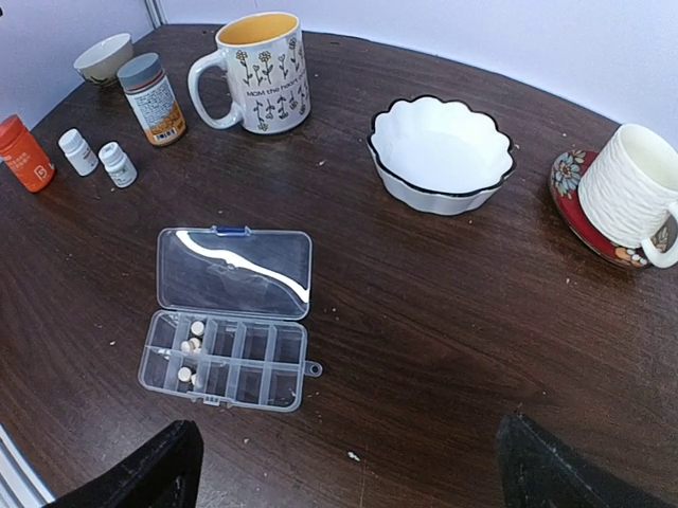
### Is the pointing axis of your fingers within 50 mm of the box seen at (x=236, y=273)?
[A] No [B] Yes
[A]

### If we only count the gripper's forward direction, how far is the box from the fingertips?
[A] 49 mm [B] 93 mm [C] 177 mm
[C]

